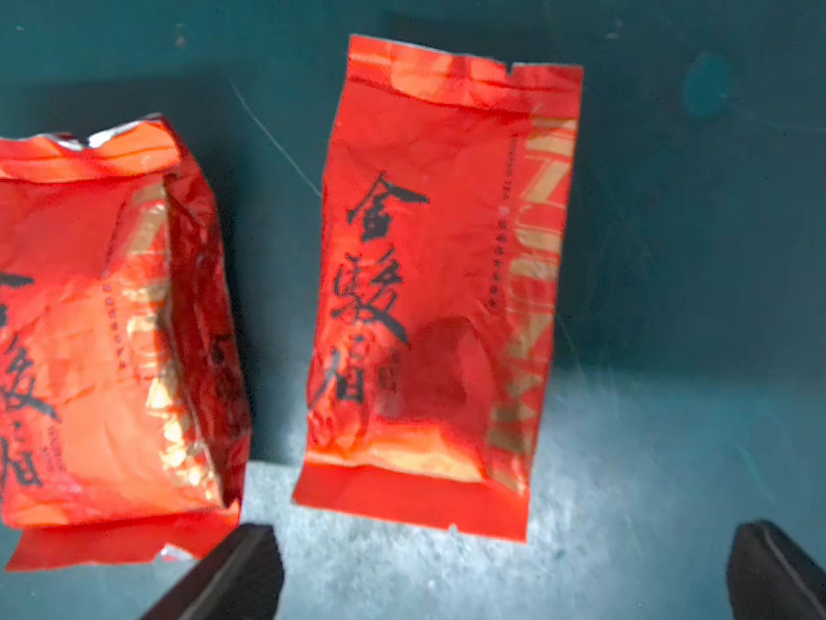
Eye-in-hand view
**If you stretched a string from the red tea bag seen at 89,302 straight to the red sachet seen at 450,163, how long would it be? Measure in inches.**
Approximately 3.3 in.

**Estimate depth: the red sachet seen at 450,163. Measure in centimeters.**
Approximately 11.8 cm.

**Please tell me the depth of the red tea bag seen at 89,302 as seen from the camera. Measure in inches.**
Approximately 4.8 in.

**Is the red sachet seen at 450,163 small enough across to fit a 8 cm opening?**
Yes.

